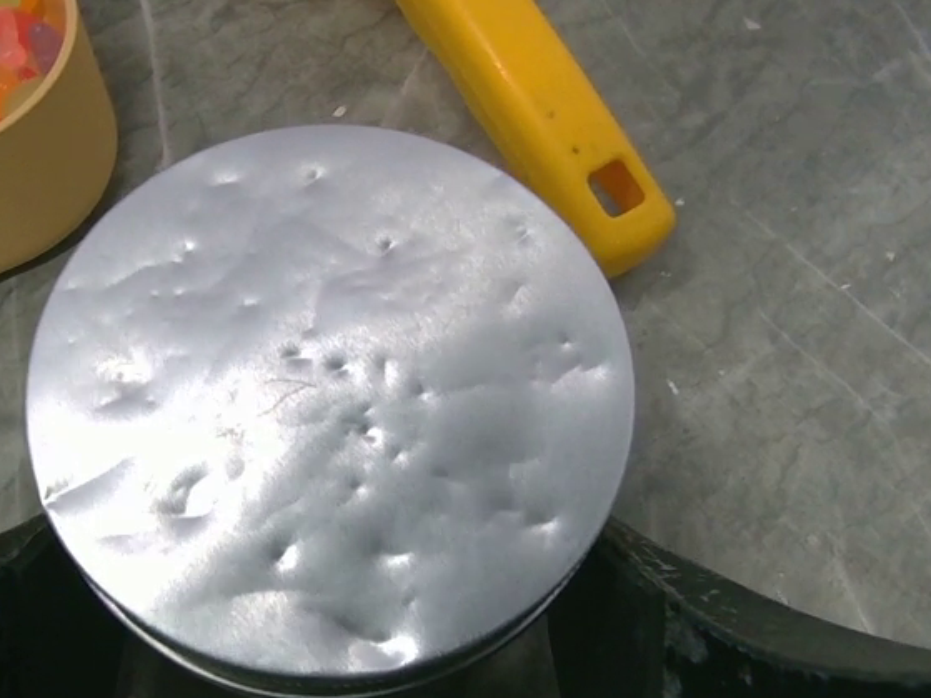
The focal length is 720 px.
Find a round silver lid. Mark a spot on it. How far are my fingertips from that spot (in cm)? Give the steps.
Where the fingertips would meet: at (343, 489), depth ≈ 14.9 cm
Round silver lid: at (332, 378), depth ≈ 9.4 cm
Ahead = object depth - fingertip depth = 9.4 - 14.9 = -5.5 cm
Right of the fingertips ≈ 0.1 cm
Down from the fingertips ≈ -2.1 cm
Distance = √(ahead² + right² + down²) = √((-5.5)² + 0.1² + (-2.1)²) = 5.9 cm
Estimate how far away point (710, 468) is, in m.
0.162
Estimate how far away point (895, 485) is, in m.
0.162
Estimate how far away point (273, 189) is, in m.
0.106
